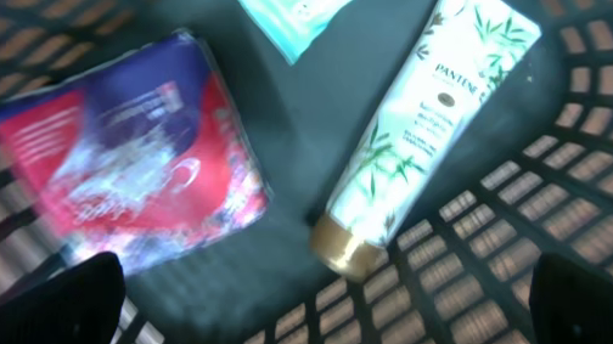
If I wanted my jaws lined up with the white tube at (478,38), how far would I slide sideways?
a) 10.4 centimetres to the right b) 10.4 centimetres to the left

a) 10.4 centimetres to the right

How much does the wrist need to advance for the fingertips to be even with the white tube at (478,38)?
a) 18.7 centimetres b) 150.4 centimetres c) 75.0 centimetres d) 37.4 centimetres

a) 18.7 centimetres

